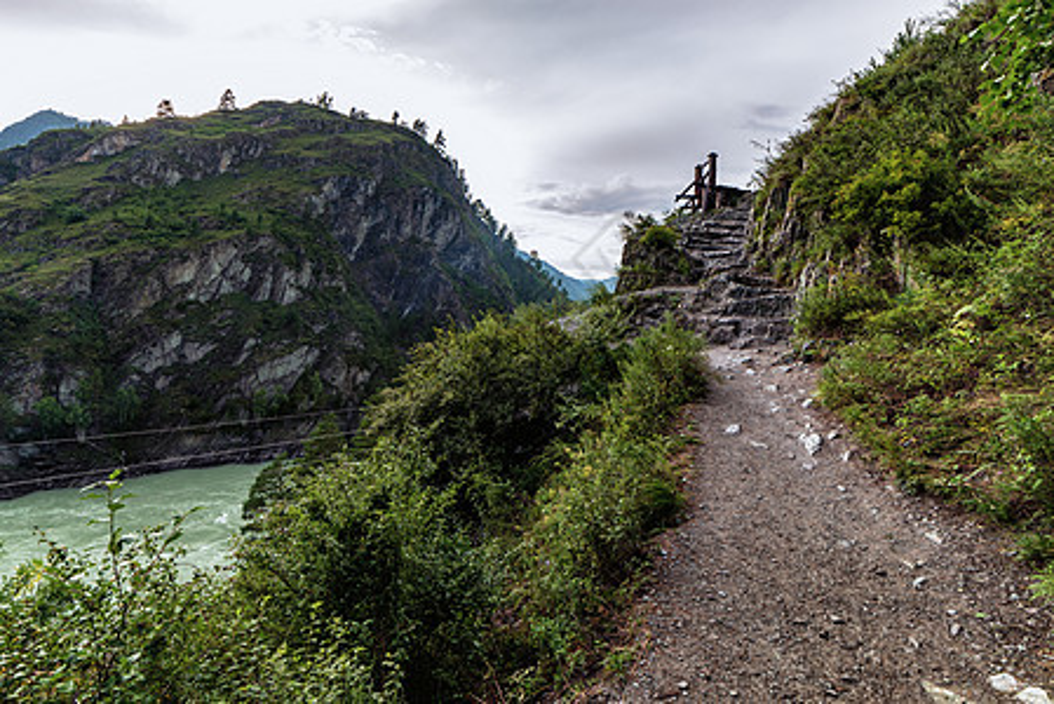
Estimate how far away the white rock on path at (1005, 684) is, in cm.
272.7
